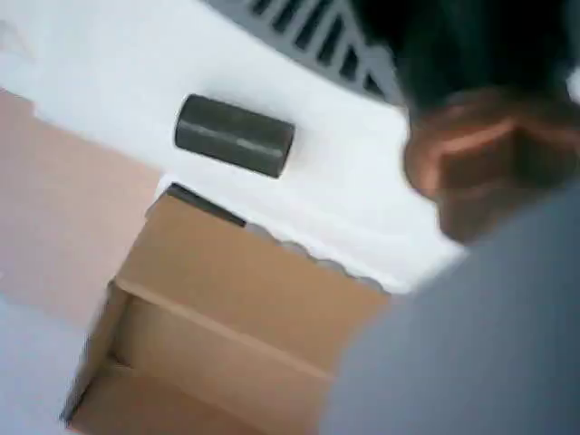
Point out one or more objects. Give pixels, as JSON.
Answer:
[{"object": "bolt", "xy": [480, 163]}]

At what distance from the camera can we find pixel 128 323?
0.222m
